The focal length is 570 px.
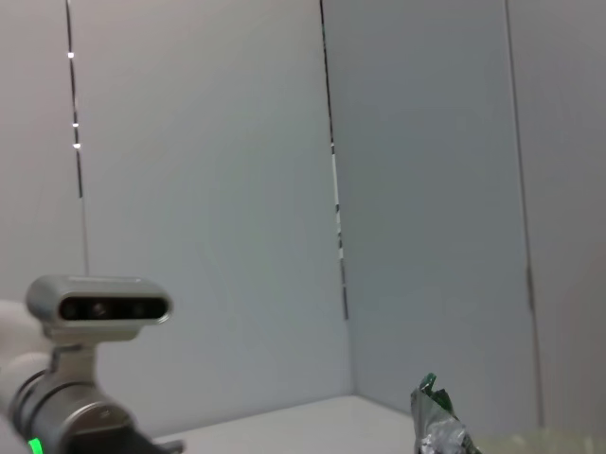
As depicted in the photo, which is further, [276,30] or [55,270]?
[276,30]

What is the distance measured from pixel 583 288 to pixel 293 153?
50.9 centimetres

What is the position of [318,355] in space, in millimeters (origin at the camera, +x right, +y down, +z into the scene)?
(16, 209, 948)

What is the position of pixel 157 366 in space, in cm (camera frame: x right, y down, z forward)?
(-22.1, 20.2, 84.2)

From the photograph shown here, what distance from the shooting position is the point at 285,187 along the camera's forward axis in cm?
93.1

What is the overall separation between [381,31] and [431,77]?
0.14 m

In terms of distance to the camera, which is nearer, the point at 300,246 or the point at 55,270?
the point at 55,270

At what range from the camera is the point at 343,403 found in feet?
3.02

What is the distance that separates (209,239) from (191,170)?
0.11m

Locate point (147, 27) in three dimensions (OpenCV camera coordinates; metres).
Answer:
(-0.238, -0.295, 0.849)

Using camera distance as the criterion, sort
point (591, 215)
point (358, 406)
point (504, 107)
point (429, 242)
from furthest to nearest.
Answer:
point (358, 406), point (429, 242), point (504, 107), point (591, 215)

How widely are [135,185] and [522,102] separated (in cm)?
53.0

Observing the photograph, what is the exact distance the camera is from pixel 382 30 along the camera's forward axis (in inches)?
32.54

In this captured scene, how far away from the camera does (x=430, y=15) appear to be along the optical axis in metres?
0.73

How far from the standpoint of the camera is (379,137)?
2.789ft

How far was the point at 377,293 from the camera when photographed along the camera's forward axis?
2.896 ft

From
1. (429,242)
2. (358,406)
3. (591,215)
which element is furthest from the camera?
(358,406)

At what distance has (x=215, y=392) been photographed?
0.88 m

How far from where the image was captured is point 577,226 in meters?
0.57

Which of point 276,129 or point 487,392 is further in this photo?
point 276,129

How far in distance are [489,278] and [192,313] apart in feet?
1.43

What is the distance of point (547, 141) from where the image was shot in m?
0.59

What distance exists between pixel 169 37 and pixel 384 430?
2.112 ft
